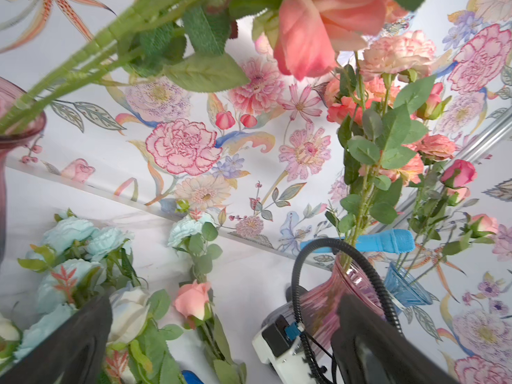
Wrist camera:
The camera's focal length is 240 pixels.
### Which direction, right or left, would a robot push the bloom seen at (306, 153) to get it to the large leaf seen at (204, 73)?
Left

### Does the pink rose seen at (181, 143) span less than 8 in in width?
Yep

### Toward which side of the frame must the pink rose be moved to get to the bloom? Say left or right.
Right

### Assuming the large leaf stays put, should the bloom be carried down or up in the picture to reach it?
Up

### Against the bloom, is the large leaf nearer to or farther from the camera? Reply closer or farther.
Closer

